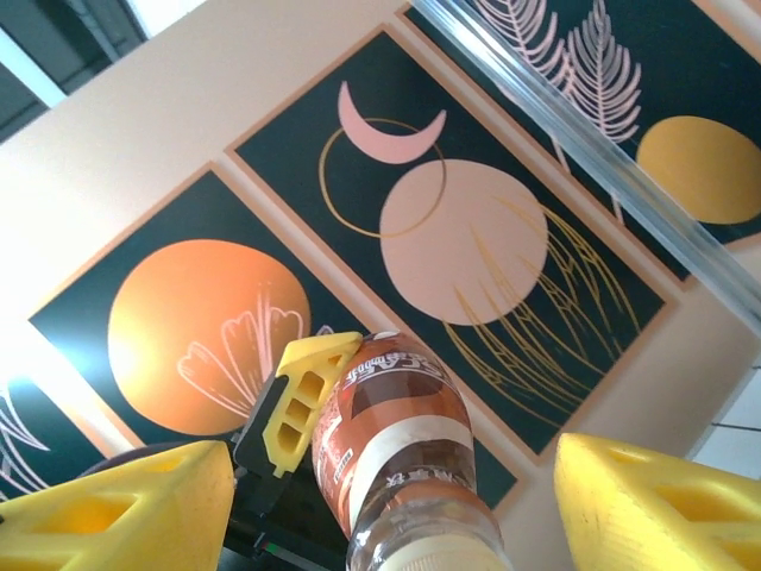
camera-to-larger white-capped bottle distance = 13 cm
